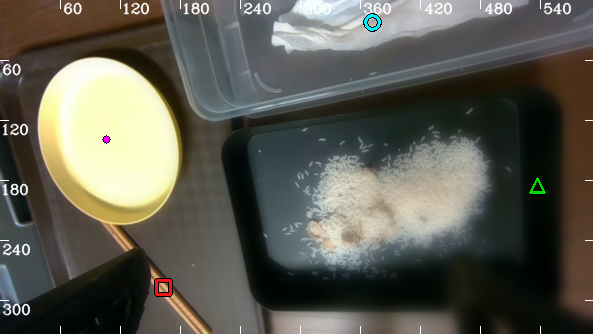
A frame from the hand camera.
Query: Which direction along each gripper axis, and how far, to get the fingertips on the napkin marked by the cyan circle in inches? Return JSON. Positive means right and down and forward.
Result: {"right_in": 2.5, "down_in": -3.0, "forward_in": 7.8}
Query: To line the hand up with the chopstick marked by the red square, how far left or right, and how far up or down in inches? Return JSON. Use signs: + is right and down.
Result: {"right_in": -6.5, "down_in": 8.9}
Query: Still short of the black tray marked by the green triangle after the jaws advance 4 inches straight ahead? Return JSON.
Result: {"result": true}
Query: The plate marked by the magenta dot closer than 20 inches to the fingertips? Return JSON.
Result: {"result": true}
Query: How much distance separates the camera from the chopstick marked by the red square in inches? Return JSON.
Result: {"result_in": 14.9}
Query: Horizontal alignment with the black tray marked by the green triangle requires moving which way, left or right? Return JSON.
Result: {"result": "right"}
